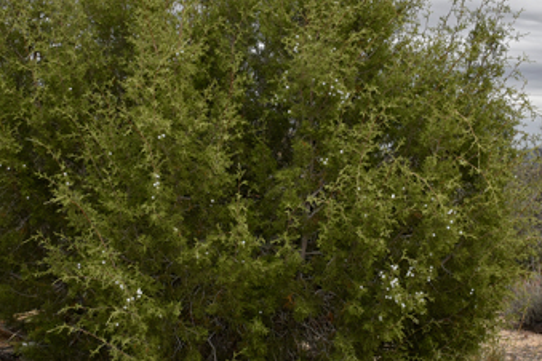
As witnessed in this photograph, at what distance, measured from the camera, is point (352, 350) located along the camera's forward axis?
17.3 feet

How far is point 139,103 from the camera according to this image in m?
5.35

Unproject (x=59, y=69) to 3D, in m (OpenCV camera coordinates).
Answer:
(-1.41, -0.74, 5.79)

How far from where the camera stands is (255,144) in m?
5.71

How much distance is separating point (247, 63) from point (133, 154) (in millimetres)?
1097

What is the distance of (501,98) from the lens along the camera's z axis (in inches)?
234

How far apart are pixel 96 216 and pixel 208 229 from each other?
669 mm

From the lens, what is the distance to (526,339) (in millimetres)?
9688

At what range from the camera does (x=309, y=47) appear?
5193 mm

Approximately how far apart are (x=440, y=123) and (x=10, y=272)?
10.6ft

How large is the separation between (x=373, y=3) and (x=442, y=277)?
1887 millimetres

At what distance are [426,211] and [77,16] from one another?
2862 mm

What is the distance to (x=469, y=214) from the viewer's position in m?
5.51

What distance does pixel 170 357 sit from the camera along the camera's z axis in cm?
528

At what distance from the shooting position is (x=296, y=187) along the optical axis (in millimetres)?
5269

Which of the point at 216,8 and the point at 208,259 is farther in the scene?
the point at 216,8

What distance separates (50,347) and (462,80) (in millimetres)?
3463

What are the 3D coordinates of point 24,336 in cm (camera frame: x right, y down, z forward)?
(-195, 123, 692)

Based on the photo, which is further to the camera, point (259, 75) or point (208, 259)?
point (259, 75)

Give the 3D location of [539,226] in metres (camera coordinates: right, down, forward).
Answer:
(4.47, 0.76, 14.35)
